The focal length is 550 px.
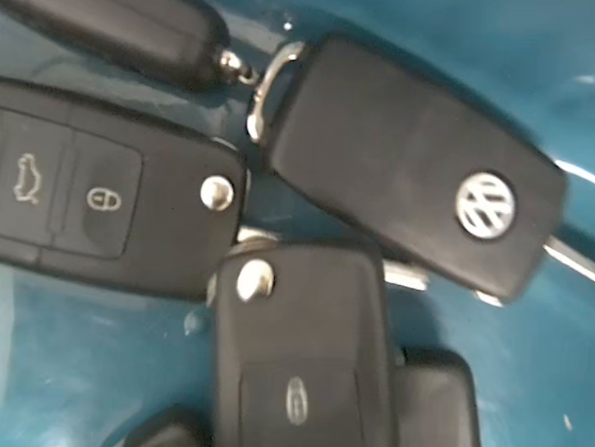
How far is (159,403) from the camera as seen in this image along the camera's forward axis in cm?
12.5

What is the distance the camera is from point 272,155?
0.104 m

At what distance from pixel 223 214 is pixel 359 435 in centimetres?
4.5

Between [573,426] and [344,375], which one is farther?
[573,426]

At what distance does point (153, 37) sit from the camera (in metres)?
0.090

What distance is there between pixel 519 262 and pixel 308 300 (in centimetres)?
4.4

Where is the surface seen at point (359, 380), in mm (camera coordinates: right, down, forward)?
(11, 26, 100)

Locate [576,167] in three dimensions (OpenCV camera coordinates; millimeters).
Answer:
(63, -12, 124)

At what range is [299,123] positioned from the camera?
4.09 inches

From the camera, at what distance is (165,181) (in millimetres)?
102

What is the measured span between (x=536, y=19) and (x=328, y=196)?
0.146 ft

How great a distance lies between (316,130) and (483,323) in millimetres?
61

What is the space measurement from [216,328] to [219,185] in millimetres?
25

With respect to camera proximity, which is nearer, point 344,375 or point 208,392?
point 344,375

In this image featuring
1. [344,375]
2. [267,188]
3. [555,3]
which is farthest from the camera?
[267,188]

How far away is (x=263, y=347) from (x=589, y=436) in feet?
0.294

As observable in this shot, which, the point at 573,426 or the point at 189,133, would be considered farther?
the point at 573,426

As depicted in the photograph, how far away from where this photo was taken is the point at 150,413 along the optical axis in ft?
0.411

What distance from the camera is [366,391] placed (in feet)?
0.329

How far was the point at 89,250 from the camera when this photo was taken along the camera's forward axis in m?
0.103

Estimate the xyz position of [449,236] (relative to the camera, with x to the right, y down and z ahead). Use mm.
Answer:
(30, 2, 108)

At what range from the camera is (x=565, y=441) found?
136mm

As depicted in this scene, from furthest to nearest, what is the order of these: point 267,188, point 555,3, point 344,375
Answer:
1. point 267,188
2. point 344,375
3. point 555,3
